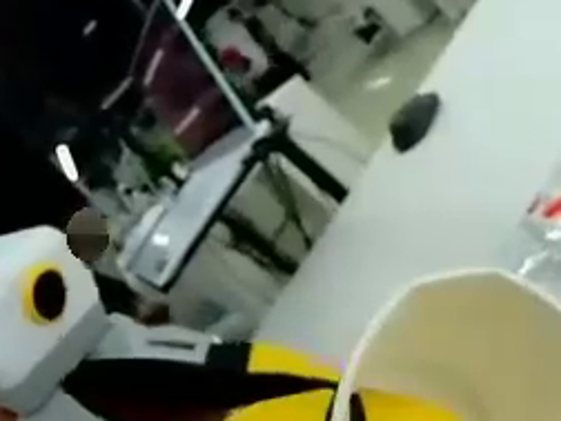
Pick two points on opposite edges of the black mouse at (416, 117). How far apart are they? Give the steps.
Real size ≈ 9.0 cm
Edges: (392, 142), (438, 96)
Apparent size = √((438 - 392)² + (142 - 96)²) = 65 px
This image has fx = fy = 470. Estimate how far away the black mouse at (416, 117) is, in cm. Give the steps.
Depth = focal length × real size / apparent size = 470 × 9.0 / 65 = 65.1 cm
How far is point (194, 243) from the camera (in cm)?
55.4
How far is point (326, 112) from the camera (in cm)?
210.6
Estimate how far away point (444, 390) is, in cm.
13.2
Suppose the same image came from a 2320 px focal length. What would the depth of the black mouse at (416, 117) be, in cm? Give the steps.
Depth = focal length × real size / apparent size = 2320 × 9.0 / 65 = 321.2 cm
